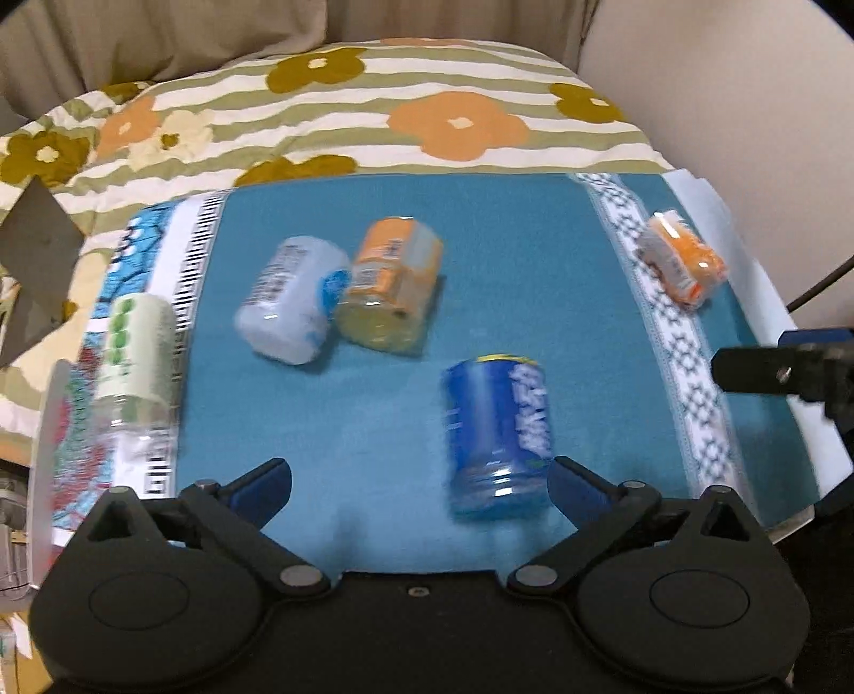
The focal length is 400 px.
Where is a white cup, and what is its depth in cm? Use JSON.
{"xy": [294, 301], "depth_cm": 24.2}
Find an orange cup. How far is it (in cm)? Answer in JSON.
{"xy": [390, 293], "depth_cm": 24.5}
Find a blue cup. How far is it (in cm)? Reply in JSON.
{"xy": [499, 435], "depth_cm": 20.7}
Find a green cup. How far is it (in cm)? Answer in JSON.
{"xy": [139, 352], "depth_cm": 22.4}
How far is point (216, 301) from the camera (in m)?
0.31
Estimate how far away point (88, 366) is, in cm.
27.0
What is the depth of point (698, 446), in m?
0.27
